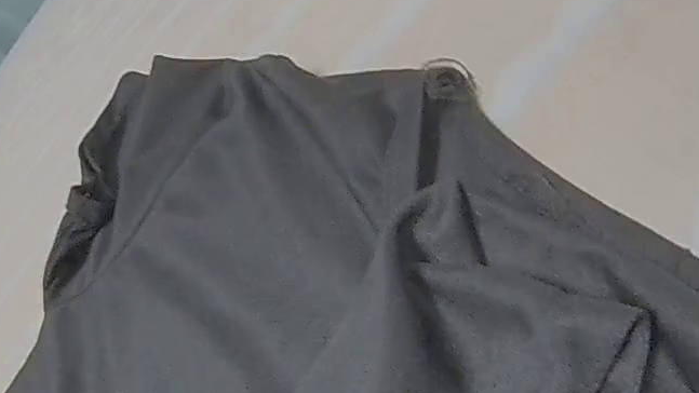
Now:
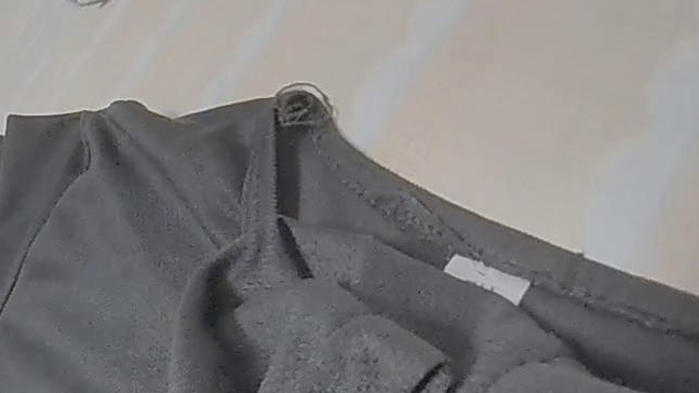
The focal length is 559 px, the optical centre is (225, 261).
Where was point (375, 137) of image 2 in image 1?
[514, 119]
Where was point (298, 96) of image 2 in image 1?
[446, 72]
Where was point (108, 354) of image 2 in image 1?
[239, 286]
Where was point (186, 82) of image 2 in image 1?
[331, 43]
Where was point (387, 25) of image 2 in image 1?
[534, 14]
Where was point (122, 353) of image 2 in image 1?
[254, 287]
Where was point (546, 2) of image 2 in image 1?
[685, 15]
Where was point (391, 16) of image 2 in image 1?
[539, 6]
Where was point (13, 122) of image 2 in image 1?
[158, 63]
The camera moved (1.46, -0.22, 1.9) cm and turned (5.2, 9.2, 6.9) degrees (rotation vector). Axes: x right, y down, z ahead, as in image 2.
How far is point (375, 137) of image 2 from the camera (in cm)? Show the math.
Match in image 1: (514, 119)
Lens distortion: too large to triangulate
Depth ≈ 15.4 cm
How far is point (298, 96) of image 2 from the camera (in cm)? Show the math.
Match in image 1: (446, 72)
Lens distortion: too large to triangulate
Depth ≈ 16.8 cm
